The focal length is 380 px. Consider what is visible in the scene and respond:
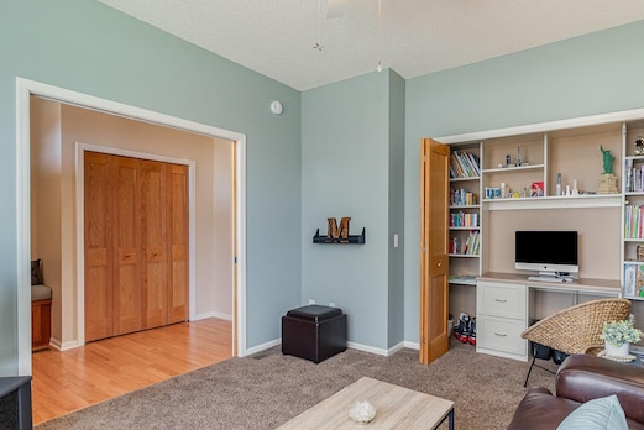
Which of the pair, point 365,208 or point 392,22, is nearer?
point 392,22

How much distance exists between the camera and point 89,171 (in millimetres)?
4230

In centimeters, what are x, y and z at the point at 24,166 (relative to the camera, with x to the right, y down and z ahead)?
(-179, -29, 238)

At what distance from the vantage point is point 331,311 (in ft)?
12.1

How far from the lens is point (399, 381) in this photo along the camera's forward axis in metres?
2.98

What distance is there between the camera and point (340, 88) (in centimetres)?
406

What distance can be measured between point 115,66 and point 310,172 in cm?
207

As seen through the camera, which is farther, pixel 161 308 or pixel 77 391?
pixel 161 308

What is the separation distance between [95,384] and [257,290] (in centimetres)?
152

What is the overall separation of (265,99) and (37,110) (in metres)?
2.47

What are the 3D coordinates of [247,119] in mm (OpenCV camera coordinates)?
(-713, -925, 3775)

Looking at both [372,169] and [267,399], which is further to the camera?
[372,169]

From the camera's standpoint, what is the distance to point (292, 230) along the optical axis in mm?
4237

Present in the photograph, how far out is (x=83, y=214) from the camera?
4136 millimetres

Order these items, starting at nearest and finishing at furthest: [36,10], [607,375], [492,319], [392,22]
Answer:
[607,375]
[36,10]
[392,22]
[492,319]

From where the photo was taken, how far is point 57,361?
3.57 metres

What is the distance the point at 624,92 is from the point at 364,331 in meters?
3.04

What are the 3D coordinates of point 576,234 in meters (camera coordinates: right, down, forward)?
(2.38, 0.18, 3.43)

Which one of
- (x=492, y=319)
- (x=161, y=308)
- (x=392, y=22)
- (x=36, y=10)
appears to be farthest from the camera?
(x=161, y=308)

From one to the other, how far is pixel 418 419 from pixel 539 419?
1.61 feet

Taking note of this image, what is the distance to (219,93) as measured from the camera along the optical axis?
3528 mm

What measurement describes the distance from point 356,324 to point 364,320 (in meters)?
0.10

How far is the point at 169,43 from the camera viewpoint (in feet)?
10.4
